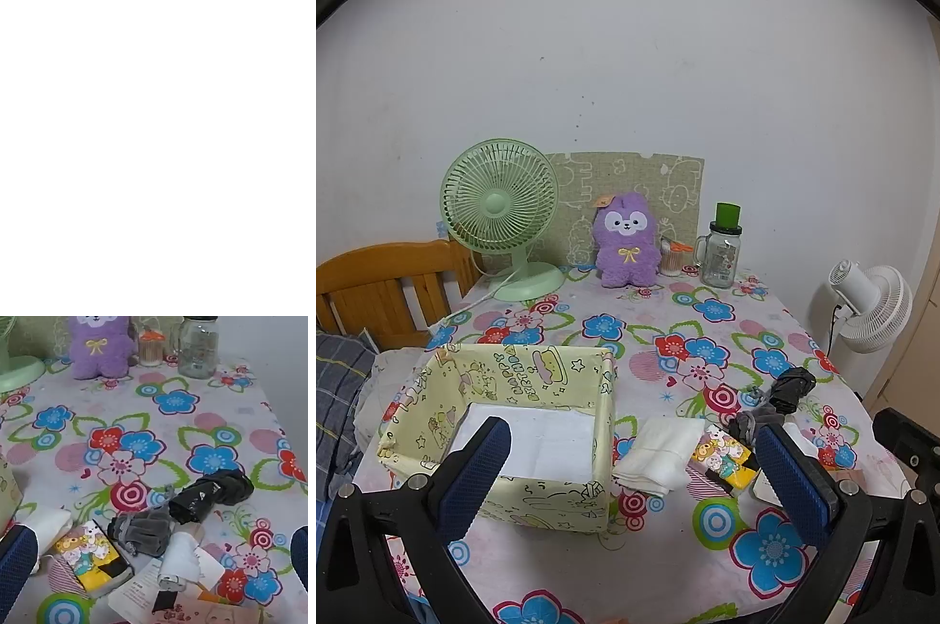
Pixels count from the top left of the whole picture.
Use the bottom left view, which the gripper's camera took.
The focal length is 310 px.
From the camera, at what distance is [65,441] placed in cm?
46.2

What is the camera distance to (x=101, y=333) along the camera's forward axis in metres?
0.57

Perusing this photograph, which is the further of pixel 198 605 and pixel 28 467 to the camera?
pixel 28 467

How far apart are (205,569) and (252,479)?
0.503 feet

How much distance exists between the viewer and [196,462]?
0.42 metres

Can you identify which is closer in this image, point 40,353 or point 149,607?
point 149,607

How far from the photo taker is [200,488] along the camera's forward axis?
0.33 meters

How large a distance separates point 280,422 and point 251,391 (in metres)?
0.32

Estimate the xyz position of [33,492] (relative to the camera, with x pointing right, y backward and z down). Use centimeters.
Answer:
(-15.9, -38.1, 3.3)

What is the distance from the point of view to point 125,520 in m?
0.30

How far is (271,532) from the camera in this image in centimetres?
32.7

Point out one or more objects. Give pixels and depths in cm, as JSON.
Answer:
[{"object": "folded white cloth", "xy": [49, 523], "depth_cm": 29.1}, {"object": "yellow cartoon tissue pack", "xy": [94, 555], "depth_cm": 28.9}, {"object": "purple plush toy", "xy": [99, 332], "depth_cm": 57.3}]

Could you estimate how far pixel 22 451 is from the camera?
17.47 inches

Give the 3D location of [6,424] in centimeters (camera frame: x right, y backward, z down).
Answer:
(-26.9, -50.3, -7.8)

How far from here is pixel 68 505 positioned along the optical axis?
14.45 inches

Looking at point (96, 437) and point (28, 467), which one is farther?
point (96, 437)

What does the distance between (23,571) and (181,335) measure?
1.868ft

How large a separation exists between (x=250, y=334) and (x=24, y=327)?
22.78 inches
